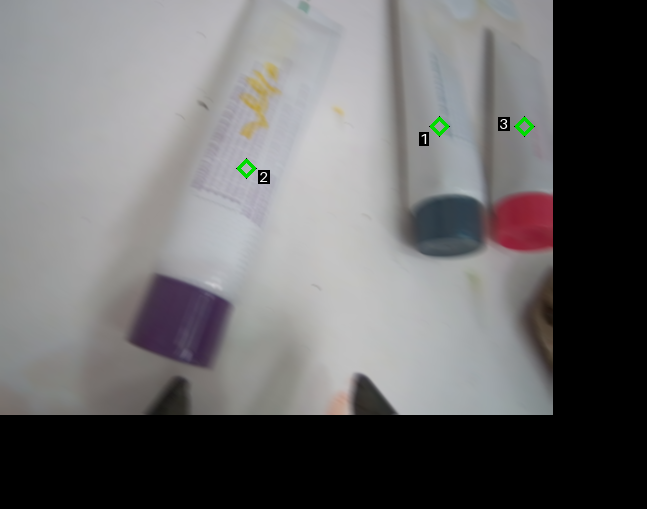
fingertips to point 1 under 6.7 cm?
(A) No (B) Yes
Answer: A
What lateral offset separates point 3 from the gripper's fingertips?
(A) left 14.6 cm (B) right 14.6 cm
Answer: B
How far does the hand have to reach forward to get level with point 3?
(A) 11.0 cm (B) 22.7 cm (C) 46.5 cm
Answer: A
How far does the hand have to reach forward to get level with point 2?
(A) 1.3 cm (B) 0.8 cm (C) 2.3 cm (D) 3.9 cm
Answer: D
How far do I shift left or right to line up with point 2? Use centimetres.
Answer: left 1.1 cm
